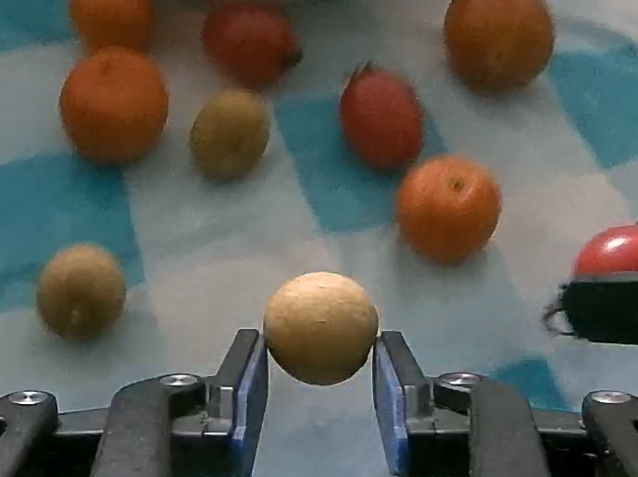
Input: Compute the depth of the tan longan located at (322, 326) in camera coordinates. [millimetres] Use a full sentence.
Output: The distance from the camera to the tan longan located at (322, 326) is 139 mm.
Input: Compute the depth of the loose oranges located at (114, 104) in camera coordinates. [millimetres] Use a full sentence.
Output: The distance from the camera to the loose oranges located at (114, 104) is 197 mm.
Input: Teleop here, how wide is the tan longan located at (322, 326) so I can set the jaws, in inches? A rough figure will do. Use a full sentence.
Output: From the image, the width of the tan longan located at (322, 326) is estimated at 1 in.
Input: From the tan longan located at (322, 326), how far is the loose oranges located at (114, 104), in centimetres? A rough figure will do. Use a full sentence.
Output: The direct distance between the tan longan located at (322, 326) and the loose oranges located at (114, 104) works out to 10 cm.
